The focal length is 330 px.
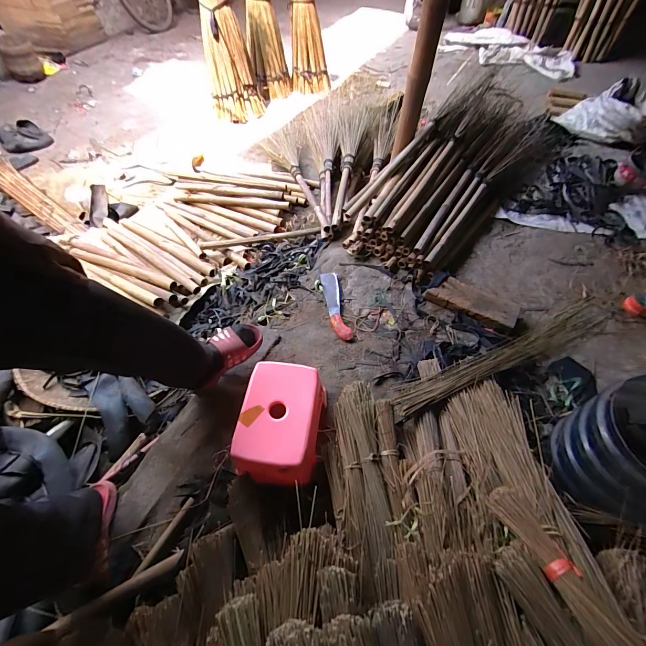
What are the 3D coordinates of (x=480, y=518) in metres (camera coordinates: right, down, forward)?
(0.301, 0.374, 0.624)

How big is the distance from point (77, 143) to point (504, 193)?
2264 millimetres

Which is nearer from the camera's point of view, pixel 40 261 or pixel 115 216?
pixel 40 261

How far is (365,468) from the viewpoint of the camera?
743mm

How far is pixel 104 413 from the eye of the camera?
95.8cm

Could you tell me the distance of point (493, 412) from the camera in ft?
2.719

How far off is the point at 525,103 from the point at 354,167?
1.057 metres

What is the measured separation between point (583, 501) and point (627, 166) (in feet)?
4.970

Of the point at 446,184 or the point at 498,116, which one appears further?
the point at 498,116

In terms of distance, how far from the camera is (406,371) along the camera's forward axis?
3.326 ft

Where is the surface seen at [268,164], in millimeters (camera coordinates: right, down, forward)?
(-291, -839, 1733)

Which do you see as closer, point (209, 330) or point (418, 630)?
point (418, 630)

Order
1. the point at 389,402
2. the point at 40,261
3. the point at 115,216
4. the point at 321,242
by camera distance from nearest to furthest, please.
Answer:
the point at 40,261, the point at 389,402, the point at 321,242, the point at 115,216

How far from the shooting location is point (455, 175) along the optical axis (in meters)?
1.326

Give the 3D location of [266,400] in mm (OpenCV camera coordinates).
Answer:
(-141, 193, 810)

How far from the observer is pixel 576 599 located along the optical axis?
49.3cm

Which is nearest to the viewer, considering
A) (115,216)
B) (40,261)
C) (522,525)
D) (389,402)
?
(40,261)

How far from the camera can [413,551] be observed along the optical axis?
1.829 feet

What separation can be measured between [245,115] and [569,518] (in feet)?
7.614

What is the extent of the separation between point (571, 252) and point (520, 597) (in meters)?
1.241

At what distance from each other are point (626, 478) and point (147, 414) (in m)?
1.169

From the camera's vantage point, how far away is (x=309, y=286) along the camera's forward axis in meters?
1.236

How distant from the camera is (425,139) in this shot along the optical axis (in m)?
1.397
